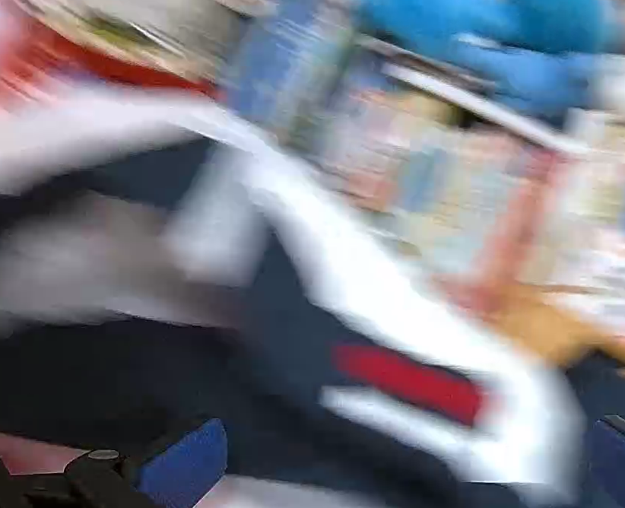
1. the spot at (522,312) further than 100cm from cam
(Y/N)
N.
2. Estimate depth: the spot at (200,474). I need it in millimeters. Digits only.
114
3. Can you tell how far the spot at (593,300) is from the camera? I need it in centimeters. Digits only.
50.3
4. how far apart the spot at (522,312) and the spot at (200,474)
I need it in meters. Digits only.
0.466
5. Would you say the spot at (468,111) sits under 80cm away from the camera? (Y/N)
Y.
